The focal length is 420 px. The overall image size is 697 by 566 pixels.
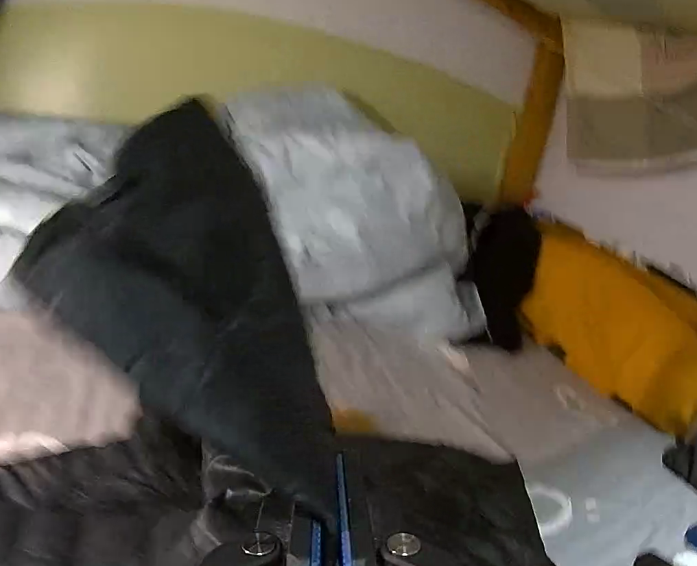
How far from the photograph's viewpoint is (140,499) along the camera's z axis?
25.2cm

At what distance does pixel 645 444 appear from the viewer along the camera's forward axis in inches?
21.17

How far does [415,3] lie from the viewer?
928mm

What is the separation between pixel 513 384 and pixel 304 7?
36.03 inches

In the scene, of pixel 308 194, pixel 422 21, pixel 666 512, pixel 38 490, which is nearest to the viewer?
pixel 38 490

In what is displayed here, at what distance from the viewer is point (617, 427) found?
0.577 m

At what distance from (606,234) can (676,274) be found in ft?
0.895

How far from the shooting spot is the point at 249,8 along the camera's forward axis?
796 mm

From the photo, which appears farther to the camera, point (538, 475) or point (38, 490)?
point (538, 475)

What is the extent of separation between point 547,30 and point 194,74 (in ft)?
3.310

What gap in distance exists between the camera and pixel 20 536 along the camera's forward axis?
17.8 centimetres

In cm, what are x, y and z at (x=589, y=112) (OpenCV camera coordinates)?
(64.2, -48.1, 93.6)

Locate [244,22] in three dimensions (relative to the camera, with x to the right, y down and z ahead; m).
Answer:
(-0.219, -0.602, 0.805)

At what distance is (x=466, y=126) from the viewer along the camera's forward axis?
112.6 cm

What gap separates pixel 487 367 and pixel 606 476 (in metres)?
0.277

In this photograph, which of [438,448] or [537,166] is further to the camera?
[537,166]

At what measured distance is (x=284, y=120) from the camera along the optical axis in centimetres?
83.0
